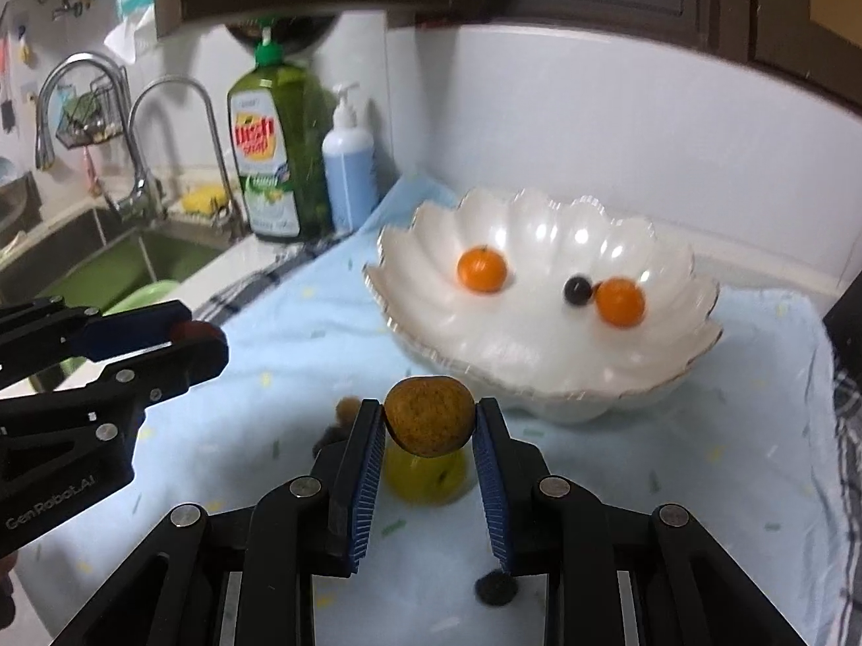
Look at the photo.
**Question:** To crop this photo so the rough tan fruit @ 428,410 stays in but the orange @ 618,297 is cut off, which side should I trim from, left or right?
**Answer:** right

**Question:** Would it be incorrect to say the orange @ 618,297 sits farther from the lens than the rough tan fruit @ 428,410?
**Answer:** no

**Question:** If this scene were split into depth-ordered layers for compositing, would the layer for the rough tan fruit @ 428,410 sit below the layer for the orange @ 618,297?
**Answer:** no

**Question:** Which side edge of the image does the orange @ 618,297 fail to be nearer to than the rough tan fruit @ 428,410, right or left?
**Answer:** left

